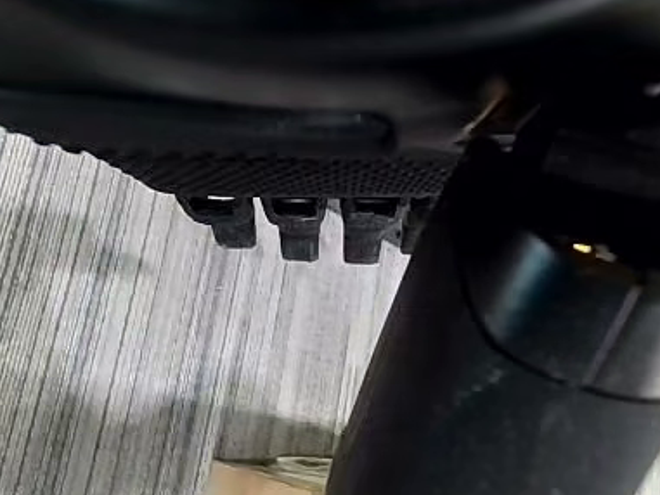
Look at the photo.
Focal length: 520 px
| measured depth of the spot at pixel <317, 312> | 711 millimeters. |
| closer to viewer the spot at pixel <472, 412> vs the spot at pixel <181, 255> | The spot at pixel <472, 412>. |
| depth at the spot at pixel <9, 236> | 499 millimeters. |
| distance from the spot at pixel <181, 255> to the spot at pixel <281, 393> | 214 millimeters. |
